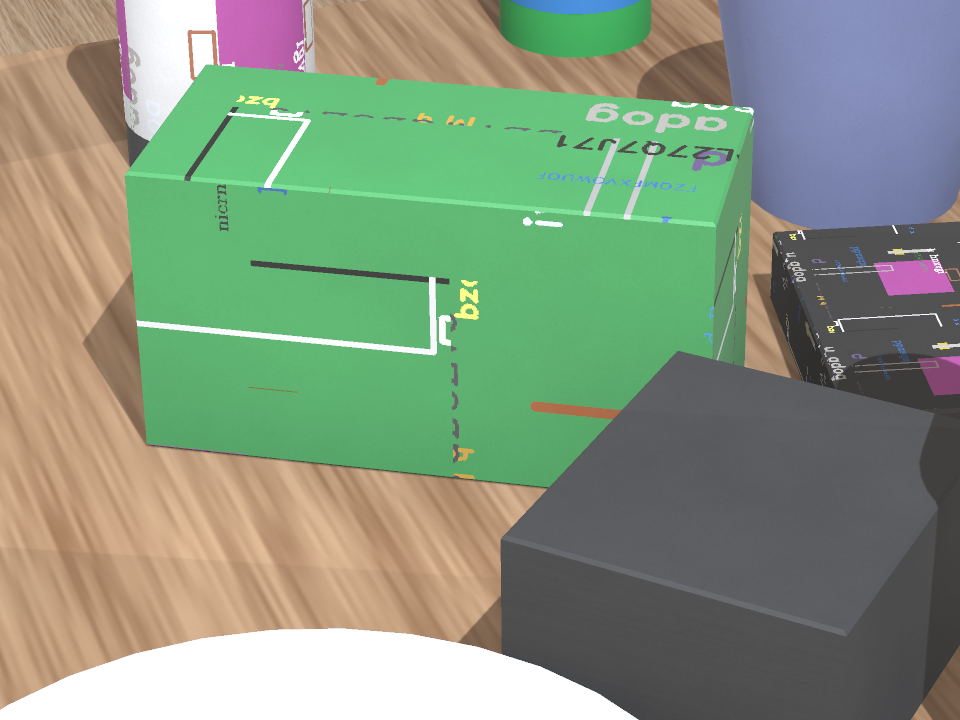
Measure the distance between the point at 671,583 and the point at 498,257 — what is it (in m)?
0.122

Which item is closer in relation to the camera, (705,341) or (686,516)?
(686,516)

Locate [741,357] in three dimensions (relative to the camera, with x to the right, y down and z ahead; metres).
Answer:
(0.067, -0.001, 0.730)

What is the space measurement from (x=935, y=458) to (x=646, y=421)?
63 mm

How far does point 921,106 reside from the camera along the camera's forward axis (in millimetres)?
783

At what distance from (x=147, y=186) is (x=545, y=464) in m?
0.116

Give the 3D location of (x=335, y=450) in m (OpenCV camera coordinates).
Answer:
(-0.035, 0.022, 0.702)

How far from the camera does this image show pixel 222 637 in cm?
60.2

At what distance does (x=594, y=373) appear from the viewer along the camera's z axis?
0.675 metres

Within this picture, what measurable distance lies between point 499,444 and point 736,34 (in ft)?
0.541

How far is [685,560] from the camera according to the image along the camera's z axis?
22.67 inches

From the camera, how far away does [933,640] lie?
614 millimetres

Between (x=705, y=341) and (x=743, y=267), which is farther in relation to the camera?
(x=743, y=267)

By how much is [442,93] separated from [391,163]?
0.134ft

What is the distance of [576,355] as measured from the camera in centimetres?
67.4

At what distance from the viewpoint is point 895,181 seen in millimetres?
798

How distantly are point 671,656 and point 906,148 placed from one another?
0.257 meters

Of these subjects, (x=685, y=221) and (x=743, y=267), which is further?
(x=743, y=267)

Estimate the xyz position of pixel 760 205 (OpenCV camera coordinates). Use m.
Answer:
(0.081, -0.044, 0.823)

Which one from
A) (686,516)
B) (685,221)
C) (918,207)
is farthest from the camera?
(918,207)

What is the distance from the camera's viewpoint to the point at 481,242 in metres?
0.664

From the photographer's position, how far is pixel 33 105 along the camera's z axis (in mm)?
891

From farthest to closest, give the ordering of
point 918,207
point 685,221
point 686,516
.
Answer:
1. point 918,207
2. point 685,221
3. point 686,516
